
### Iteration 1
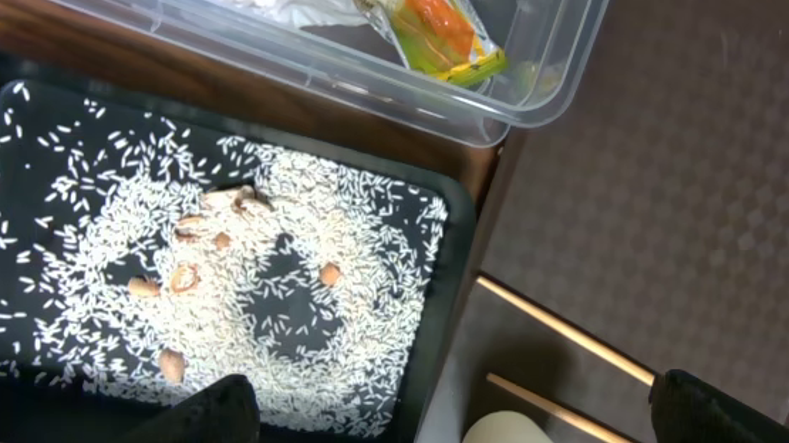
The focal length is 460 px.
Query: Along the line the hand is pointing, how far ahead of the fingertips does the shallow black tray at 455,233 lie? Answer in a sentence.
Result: Measured along the approach axis, the fingertips are short of the shallow black tray at 455,233 by 7.5 inches.
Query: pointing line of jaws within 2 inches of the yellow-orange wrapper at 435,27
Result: No.

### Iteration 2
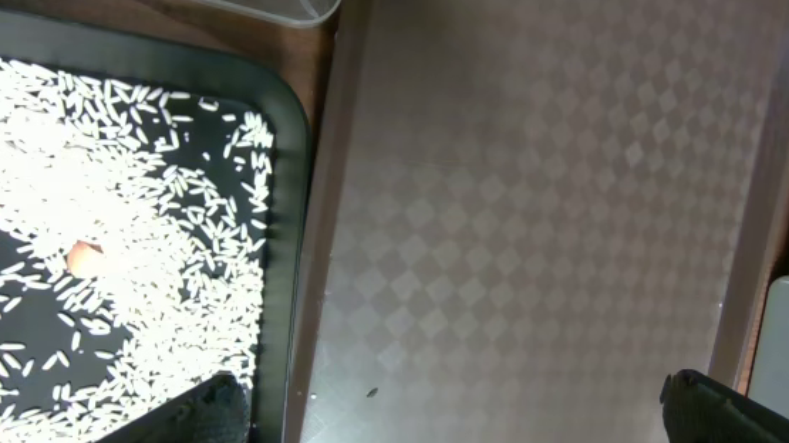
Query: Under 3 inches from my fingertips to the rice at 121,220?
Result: No.
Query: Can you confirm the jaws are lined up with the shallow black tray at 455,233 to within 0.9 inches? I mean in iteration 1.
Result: No.
